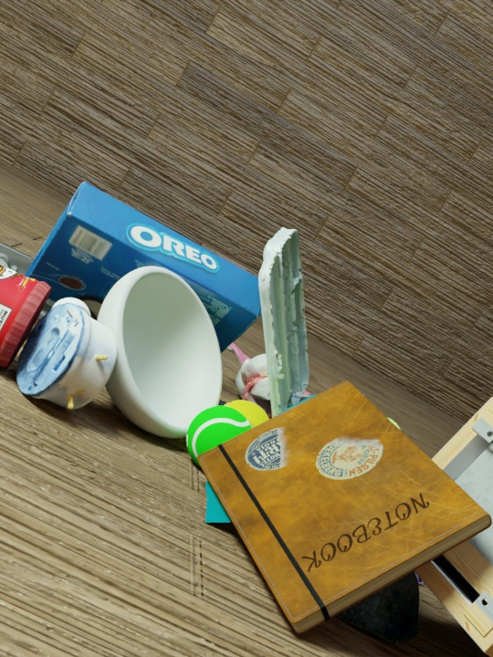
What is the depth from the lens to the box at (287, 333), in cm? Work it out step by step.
Edge pixels: (276, 232), (289, 408)
Physical size across the line of sight ≈ 19.9 cm
Size in pixels = √((289 - 276)² + (408 - 232)²) = 176 px
Focal length ≈ 840 px
Distance from the camera = focal length × physical size / size in pixels = 840 × 19.9 / 176 = 95.0 cm
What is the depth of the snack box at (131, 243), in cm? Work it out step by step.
Edge pixels: (51, 229), (242, 334)
Physical size across the line of sight ≈ 25.2 cm
Size in pixels = √((242 - 51)² + (334 - 229)²) = 218 px
Distance from the camera = focal length × physical size / size in pixels = 840 × 25.2 / 218 = 97.1 cm
